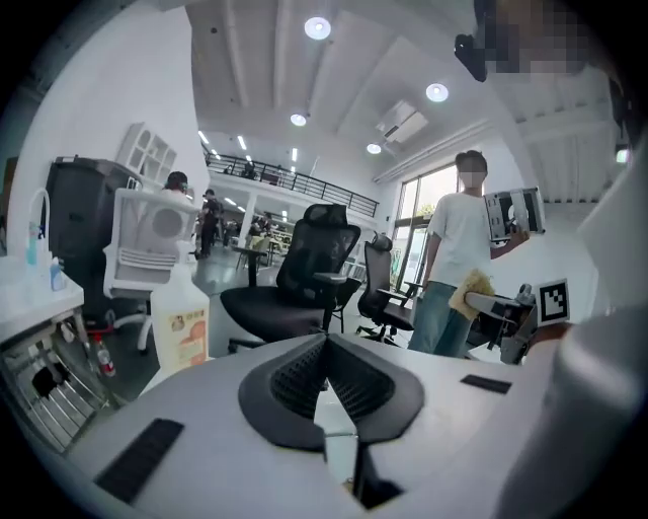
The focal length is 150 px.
Need the closer of the surface at [243, 327] and the surface at [252, 151] to the camera.
the surface at [243, 327]
What's the depth to the surface at [290, 166]?
5.27 m
What's the depth of the surface at [423, 248] in this frame?
4.15 m
Depth reading at the surface at [239, 233]?
4.77 m
depth from camera for the surface at [371, 131]
4.09 m
What's the range from the camera to the surface at [310, 134]?
4.40 m
